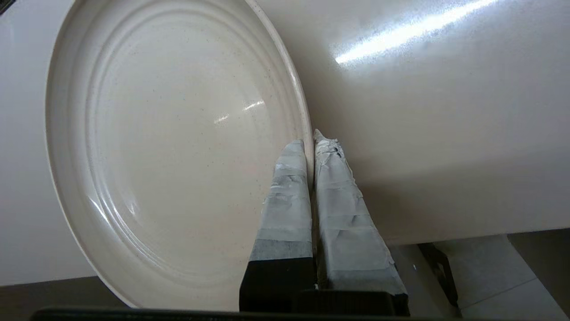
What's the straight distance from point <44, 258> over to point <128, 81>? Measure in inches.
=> 10.7 inches
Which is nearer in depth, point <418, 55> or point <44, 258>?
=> Point <418, 55>
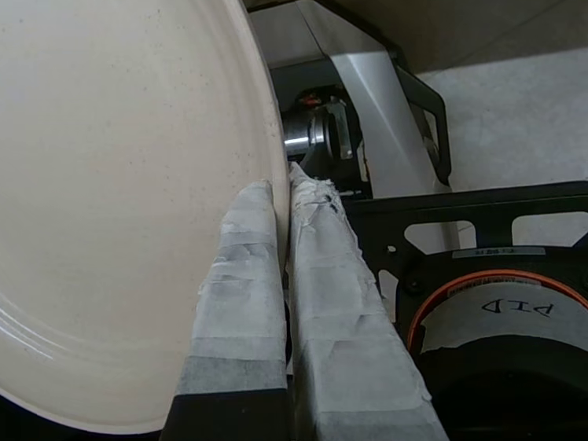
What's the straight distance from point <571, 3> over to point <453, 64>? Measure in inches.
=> 7.9 inches
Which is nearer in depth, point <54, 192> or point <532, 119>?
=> Point <54, 192>
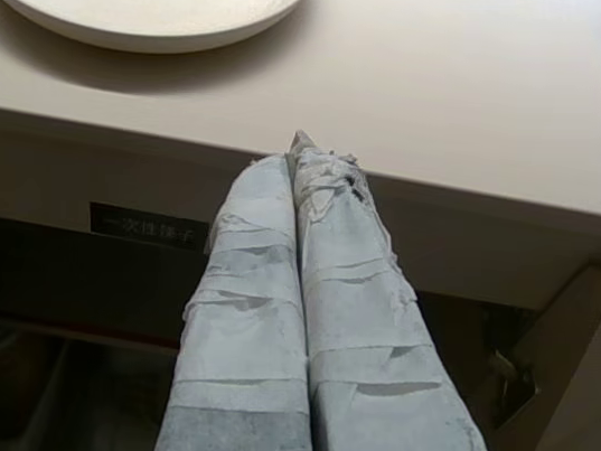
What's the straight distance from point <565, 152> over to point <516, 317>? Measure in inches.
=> 5.1 inches
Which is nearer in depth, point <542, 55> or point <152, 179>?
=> Point <152, 179>
